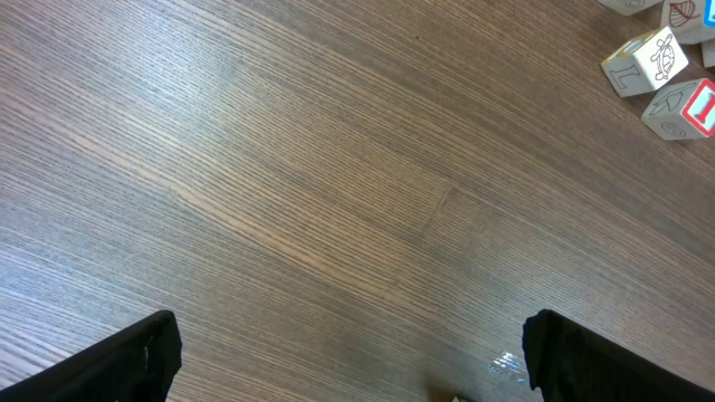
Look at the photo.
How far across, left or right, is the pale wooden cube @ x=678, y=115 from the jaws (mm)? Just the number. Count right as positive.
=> +220
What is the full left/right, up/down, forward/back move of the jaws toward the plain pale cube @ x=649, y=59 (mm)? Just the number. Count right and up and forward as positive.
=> [+191, +53, +182]
